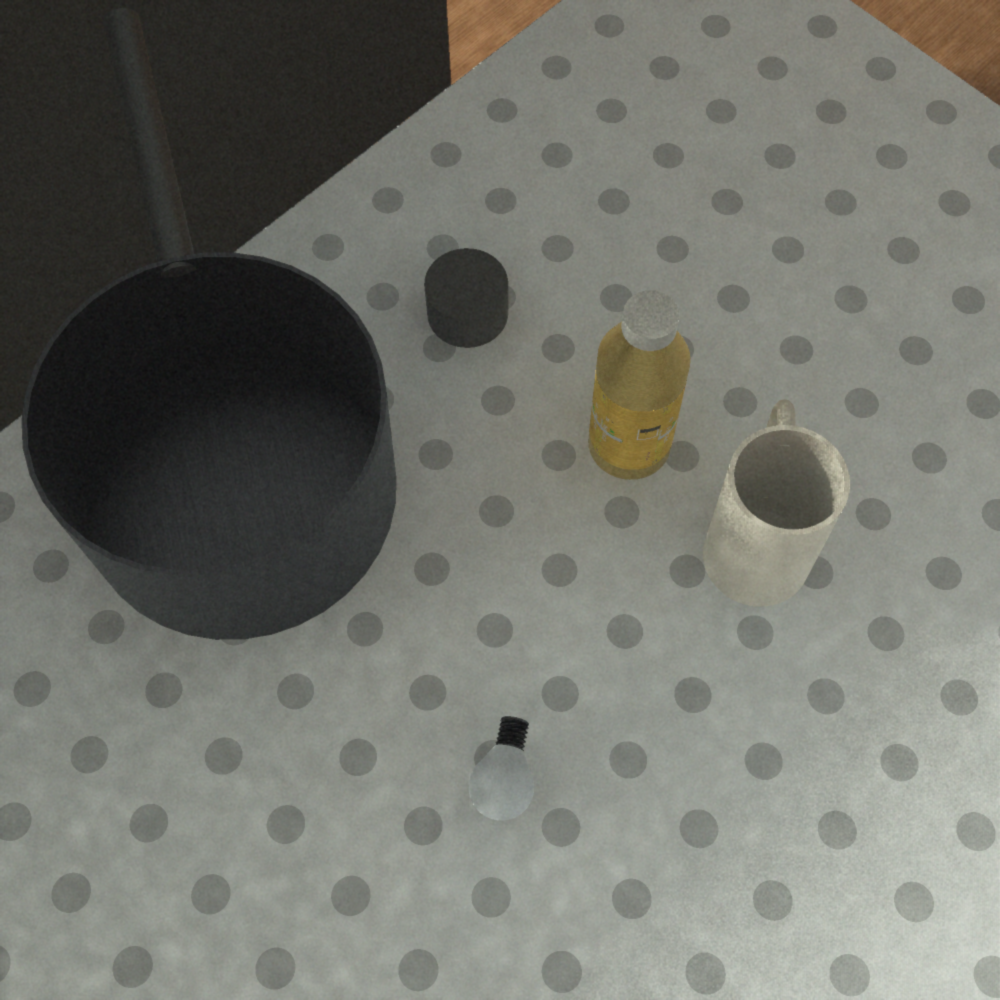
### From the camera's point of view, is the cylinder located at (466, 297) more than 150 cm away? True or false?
false

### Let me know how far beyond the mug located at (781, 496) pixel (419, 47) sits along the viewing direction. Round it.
68 cm

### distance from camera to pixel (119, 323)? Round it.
84 cm

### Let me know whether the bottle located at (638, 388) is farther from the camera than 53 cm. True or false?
true

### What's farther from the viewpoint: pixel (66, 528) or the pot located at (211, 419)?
the pot located at (211, 419)

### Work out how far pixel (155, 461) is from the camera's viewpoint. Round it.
89 cm

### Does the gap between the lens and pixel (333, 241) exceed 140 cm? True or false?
false

